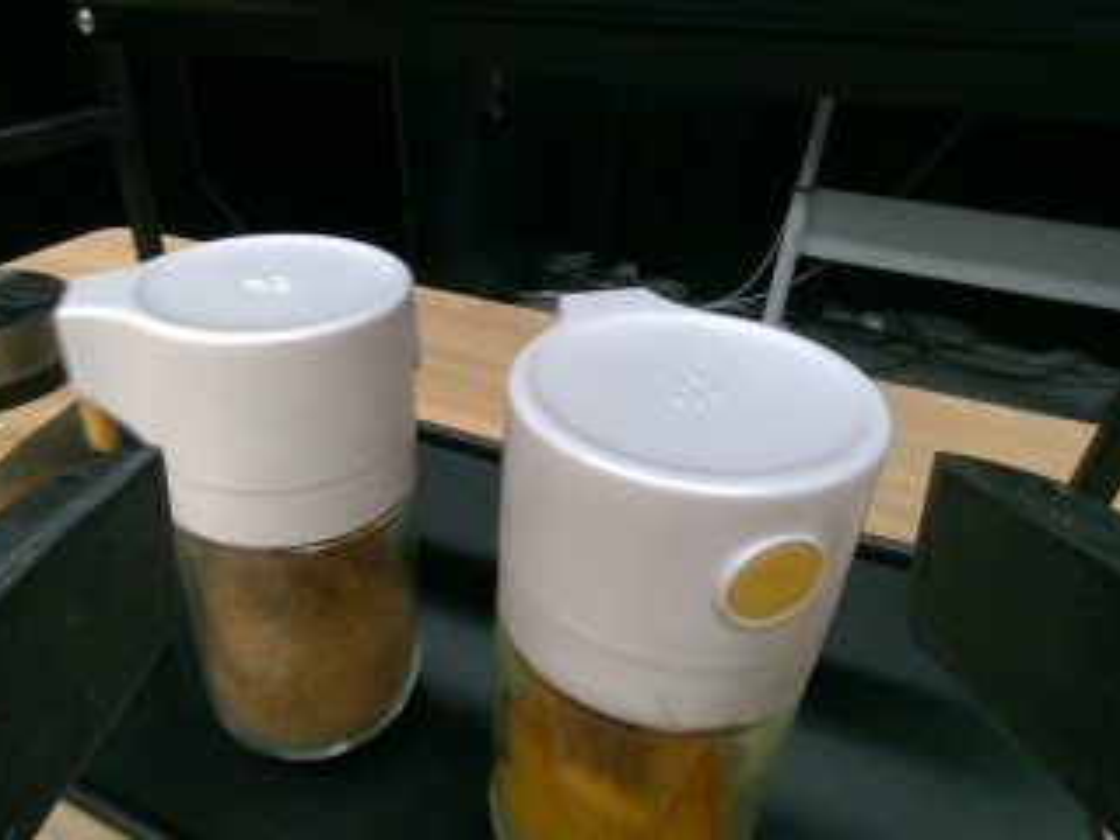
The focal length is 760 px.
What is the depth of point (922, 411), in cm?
38.1
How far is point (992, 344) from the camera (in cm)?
212.8
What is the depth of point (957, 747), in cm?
20.3
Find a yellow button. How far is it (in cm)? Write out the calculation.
Position in the image: (775, 586)
Edges: (740, 617), (809, 548)
Size in pixels = √((809 − 740)² + (617 − 548)²) = 98 px
Actual size ≈ 1.4 cm
Depth = focal length × actual size ÷ size in pixels = 760 × 1.4 ÷ 98 = 10.9 cm
